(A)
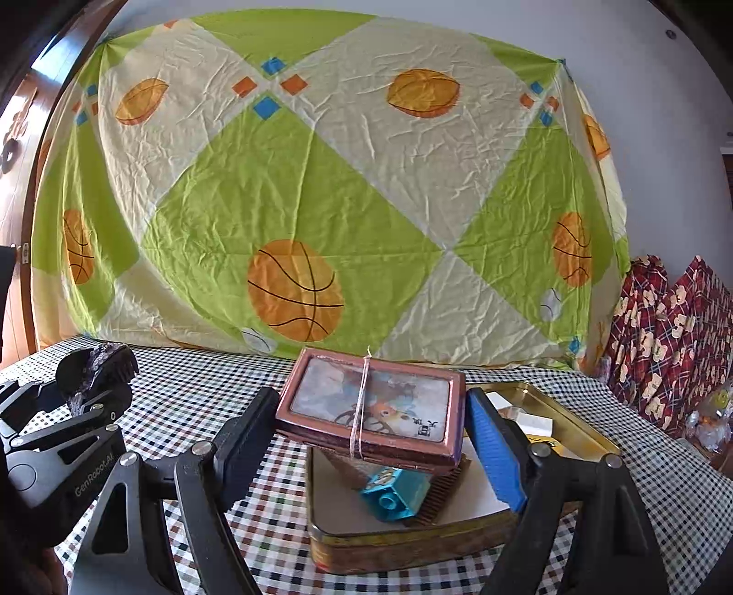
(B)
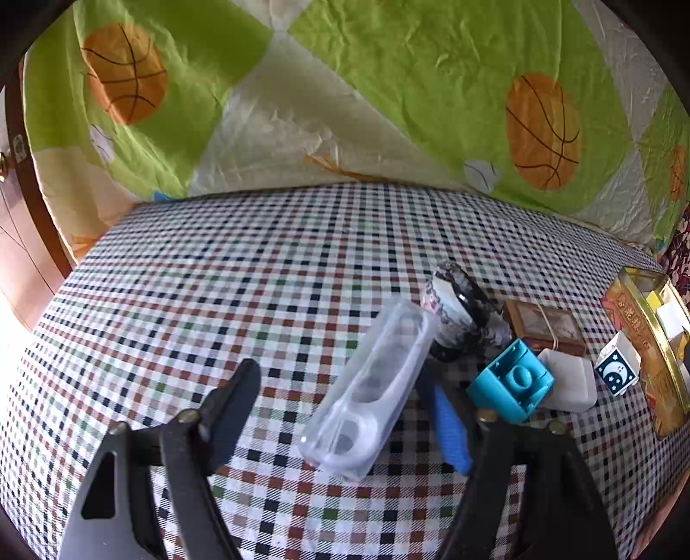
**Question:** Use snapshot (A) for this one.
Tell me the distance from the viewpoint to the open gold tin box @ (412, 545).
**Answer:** 11.9cm

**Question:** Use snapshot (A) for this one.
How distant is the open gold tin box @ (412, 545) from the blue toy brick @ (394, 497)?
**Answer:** 4.7cm

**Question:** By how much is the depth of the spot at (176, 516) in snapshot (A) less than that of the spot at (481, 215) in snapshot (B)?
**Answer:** 14.2cm

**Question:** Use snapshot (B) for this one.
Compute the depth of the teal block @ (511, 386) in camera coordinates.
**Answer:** 9.6cm

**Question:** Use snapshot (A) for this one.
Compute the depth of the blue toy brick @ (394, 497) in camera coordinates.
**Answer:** 16.6cm

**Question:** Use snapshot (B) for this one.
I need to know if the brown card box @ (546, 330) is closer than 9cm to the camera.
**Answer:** Nope

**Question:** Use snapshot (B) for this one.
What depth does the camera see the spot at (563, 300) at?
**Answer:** 18.8cm

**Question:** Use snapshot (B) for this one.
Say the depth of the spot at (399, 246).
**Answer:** 23.0cm

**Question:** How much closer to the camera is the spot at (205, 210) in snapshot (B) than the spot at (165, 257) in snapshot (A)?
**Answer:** 11.2cm

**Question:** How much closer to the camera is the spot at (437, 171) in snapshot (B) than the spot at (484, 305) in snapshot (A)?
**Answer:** 17.6cm

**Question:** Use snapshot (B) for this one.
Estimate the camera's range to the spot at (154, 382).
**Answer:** 12.9cm

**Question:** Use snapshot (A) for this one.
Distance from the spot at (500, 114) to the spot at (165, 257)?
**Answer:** 67.8cm

